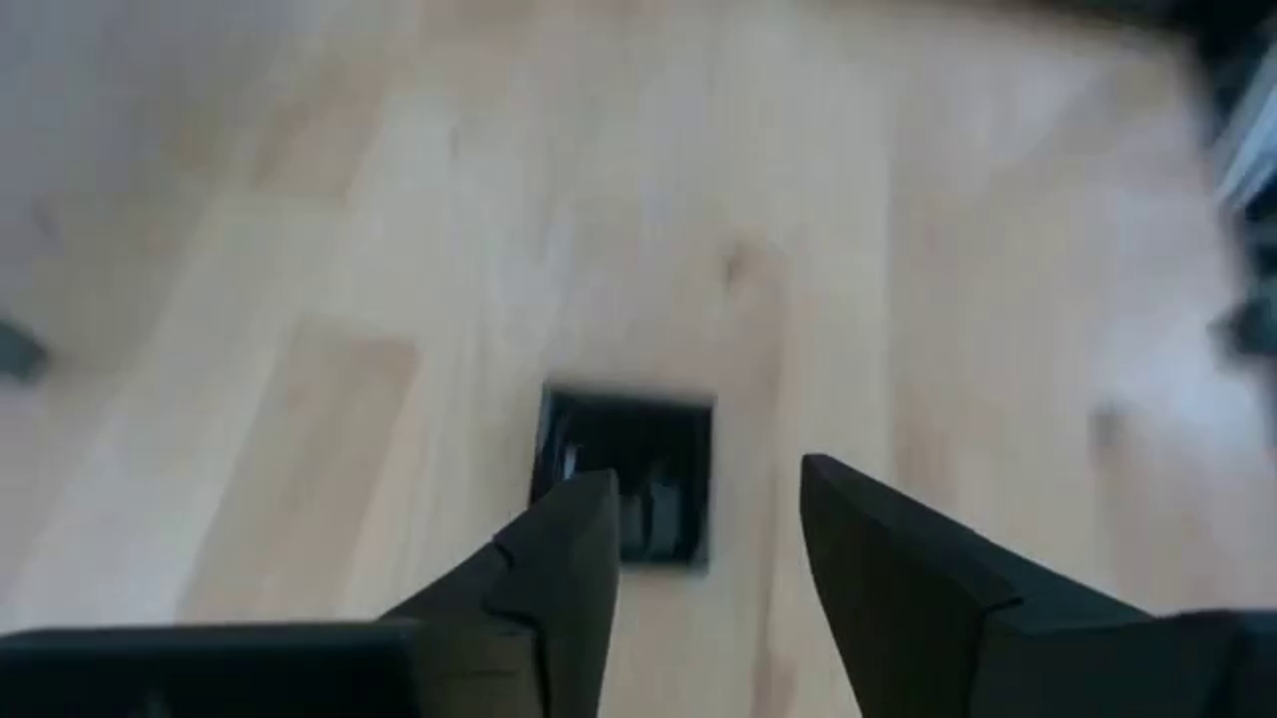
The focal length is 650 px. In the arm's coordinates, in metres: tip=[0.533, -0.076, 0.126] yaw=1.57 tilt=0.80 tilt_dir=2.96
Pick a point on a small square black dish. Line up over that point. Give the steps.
Small square black dish: at (631, 435)
Where the gripper would land: (613, 570)
Error right in the picture: about 0.005 m
Error up in the picture: about 0.044 m
Picture right, in the arm's axes = (cos(yaw), sin(yaw)) = (cos(1.57), sin(1.57)) = (0.001, 1.000)
Picture up, in the arm's axes = (-sin(yaw), cos(yaw)) = (-1.000, 0.001)
Move = error right * picture right + error up * picture up = 0.005 * (0.001, 1.000) + 0.044 * (-1.000, 0.001) = (-0.044, 0.005) m
New position = tip + move = (0.533, -0.076) + (-0.044, 0.005) = (0.489, -0.071) m
Length of the move = sqrt((-0.044)^2 + 0.005^2) = 0.044 m
Lined up already (within 0.02 m)? 0.044 >= 0.02, so no
